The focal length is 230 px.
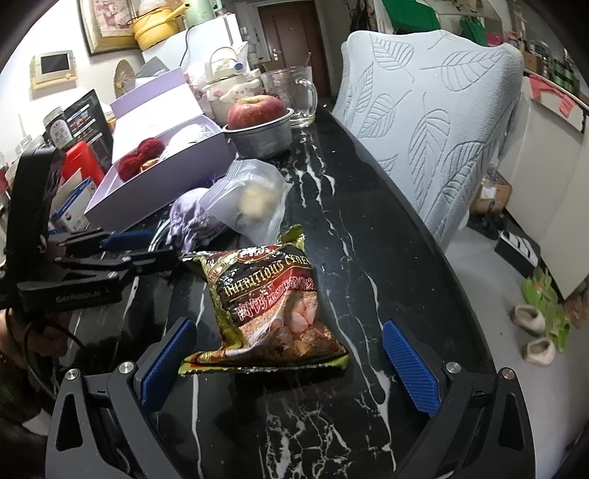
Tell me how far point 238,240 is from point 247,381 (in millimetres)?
117

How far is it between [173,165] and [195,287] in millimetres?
167

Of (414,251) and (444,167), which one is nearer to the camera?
(414,251)

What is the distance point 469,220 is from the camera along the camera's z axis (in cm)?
102.9

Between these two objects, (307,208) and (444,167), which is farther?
(444,167)

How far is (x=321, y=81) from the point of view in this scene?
303.6 cm

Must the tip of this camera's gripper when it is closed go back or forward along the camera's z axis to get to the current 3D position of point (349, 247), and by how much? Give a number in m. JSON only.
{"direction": "forward", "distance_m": 0.037}

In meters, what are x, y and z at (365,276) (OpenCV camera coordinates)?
(0.051, 0.017, 0.148)

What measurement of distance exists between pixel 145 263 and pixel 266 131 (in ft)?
0.644

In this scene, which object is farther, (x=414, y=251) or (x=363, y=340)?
(x=414, y=251)

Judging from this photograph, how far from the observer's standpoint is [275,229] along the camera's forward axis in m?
0.181

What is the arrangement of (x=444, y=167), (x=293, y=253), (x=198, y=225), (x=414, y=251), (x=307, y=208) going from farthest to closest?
(x=444, y=167), (x=307, y=208), (x=198, y=225), (x=414, y=251), (x=293, y=253)

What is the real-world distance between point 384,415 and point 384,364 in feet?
0.098

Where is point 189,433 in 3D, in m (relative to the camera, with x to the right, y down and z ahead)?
(-0.061, 0.110, 0.094)

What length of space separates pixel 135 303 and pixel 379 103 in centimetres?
51.2

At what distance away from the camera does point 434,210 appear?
0.907 ft

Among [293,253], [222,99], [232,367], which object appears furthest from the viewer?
[222,99]

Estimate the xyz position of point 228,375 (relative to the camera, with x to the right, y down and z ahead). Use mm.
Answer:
(-37, 75, 119)

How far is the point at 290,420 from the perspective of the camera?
0.097 m

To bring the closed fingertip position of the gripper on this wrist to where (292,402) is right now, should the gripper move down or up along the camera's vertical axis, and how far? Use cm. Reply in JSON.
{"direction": "down", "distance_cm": 4.5}

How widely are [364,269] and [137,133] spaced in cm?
52.7

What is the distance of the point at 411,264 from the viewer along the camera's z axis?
146 mm

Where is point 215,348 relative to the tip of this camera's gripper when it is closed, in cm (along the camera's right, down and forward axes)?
(-4.9, 2.6, 0.2)

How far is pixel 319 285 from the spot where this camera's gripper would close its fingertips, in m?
0.031

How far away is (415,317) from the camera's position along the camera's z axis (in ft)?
0.397

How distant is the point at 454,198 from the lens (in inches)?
9.69

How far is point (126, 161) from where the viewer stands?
1.013 ft
